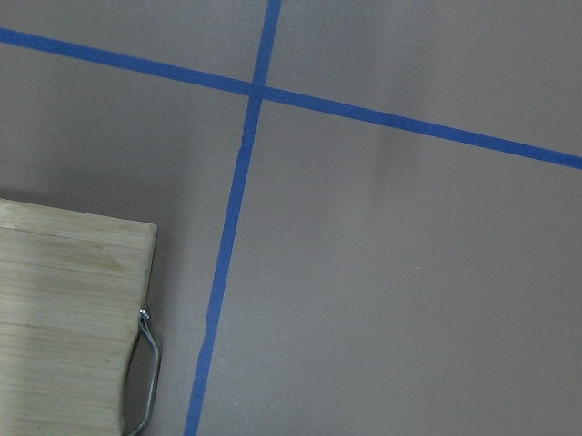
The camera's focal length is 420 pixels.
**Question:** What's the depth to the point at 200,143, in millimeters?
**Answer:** I'd say 321 mm.

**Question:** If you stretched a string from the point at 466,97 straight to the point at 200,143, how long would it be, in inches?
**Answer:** 8.5 in

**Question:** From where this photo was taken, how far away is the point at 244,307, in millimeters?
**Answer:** 331 mm, roughly.

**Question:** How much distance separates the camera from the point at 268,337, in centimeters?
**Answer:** 33.4 cm.

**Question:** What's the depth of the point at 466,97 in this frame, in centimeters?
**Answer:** Somewhere near 34.0 cm.

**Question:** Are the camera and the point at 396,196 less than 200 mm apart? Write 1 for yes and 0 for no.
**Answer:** 0

